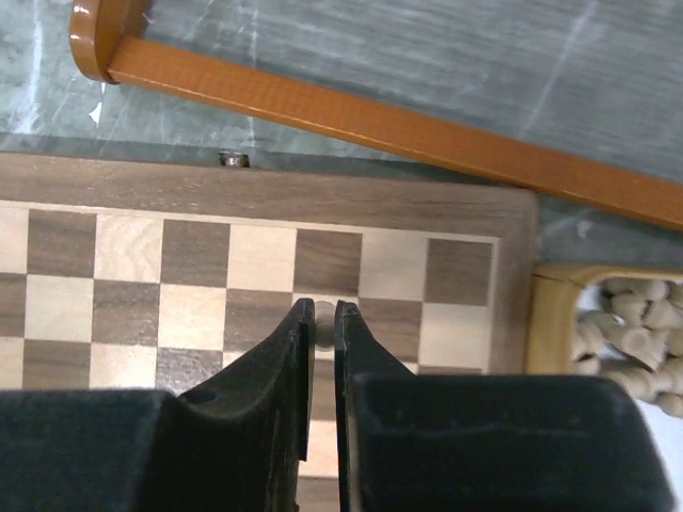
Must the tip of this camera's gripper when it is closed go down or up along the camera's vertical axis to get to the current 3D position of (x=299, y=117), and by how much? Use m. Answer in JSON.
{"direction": "up", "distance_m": 0.081}

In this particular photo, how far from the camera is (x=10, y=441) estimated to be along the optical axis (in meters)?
0.032

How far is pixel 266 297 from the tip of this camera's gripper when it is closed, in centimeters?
7.4

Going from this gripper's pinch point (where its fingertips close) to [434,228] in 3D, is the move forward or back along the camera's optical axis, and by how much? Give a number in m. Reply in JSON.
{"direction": "forward", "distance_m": 0.068}

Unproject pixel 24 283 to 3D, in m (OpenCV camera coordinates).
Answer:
(-0.146, 0.012, 0.213)

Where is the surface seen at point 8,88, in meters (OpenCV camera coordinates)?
(-0.168, -0.085, 0.231)

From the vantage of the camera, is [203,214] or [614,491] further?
[203,214]

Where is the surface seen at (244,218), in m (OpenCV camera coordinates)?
(-0.045, -0.018, 0.214)

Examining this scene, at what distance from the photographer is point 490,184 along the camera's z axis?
227 millimetres

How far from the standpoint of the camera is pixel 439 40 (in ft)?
0.771

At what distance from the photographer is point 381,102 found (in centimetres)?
21.5

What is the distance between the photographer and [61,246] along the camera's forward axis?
0.212 meters

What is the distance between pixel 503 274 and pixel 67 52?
0.793 ft

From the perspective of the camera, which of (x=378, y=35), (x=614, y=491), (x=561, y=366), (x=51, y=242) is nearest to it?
(x=614, y=491)

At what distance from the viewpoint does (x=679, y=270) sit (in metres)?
0.213

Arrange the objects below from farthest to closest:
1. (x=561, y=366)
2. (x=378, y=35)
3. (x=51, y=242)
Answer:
(x=378, y=35) > (x=51, y=242) > (x=561, y=366)

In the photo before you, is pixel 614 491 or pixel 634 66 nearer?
pixel 614 491

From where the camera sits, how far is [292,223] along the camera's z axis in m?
0.215

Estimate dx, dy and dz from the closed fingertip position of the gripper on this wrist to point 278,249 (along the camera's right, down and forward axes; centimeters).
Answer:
(-2.5, -2.1, 6.6)

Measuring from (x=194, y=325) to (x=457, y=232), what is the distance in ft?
0.428

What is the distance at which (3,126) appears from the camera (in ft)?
0.763

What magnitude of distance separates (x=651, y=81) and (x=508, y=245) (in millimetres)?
123

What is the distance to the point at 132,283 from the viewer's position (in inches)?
8.44

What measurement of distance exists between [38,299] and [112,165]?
0.232ft

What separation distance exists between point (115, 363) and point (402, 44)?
8.26 inches

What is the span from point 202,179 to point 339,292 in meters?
0.082

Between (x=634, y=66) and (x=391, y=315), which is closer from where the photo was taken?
(x=391, y=315)
